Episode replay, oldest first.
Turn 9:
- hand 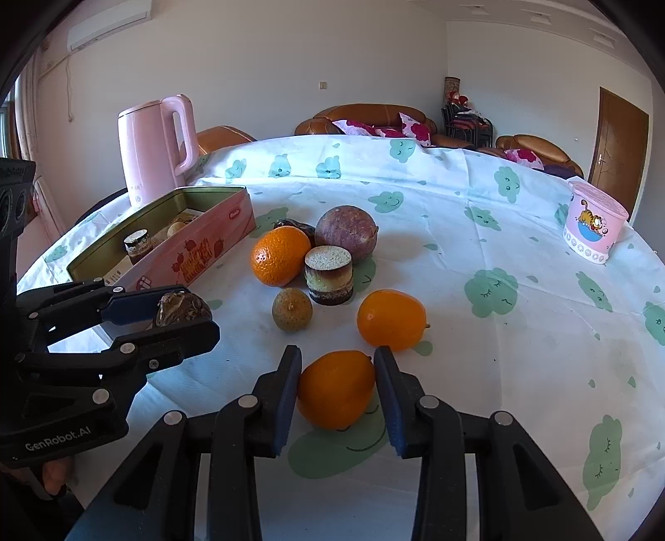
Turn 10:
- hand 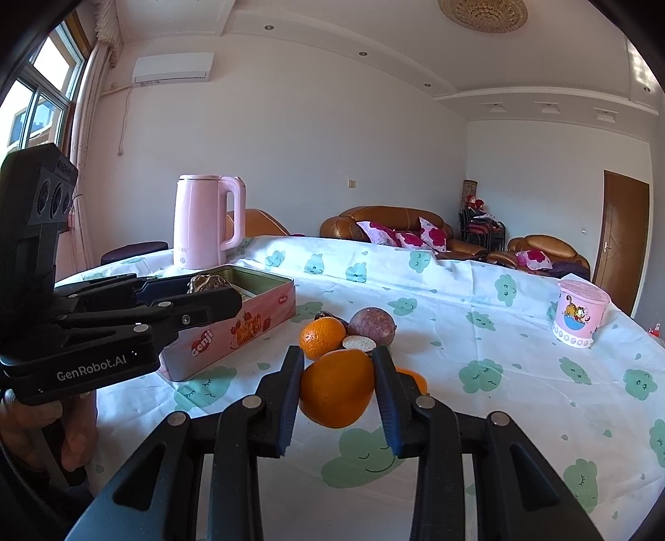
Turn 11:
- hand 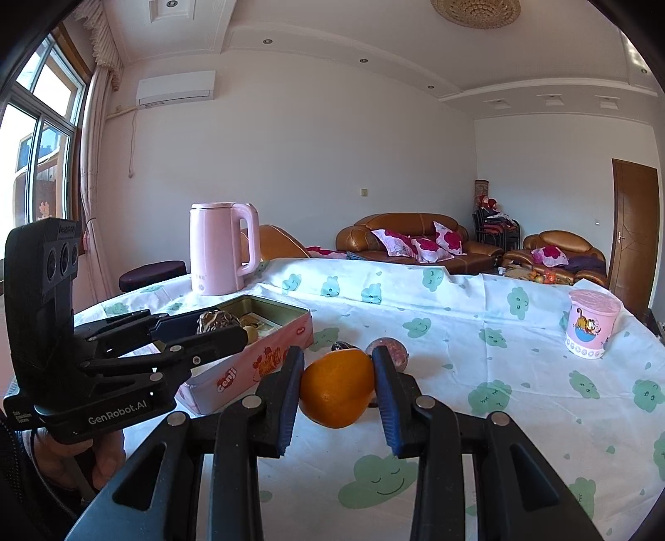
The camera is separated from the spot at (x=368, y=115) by 2613 millimetres.
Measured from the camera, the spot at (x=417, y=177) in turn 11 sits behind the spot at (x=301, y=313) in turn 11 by 2788 millimetres.
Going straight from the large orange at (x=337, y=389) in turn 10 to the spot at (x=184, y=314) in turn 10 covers 82 millimetres.
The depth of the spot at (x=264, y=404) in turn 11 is 77 millimetres.
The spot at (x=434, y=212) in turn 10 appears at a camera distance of 3624 millimetres.
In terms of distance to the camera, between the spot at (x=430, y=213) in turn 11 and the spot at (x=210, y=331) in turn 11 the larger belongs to the spot at (x=430, y=213) in turn 11.
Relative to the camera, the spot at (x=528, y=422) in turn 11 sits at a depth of 170 millimetres.
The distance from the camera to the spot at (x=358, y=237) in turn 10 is 2492 millimetres.
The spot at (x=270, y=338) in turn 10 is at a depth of 279 millimetres.
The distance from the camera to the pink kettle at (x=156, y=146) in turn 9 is 348 millimetres.
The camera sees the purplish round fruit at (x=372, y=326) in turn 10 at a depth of 248 millimetres.
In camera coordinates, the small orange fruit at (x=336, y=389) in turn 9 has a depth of 99 millimetres.
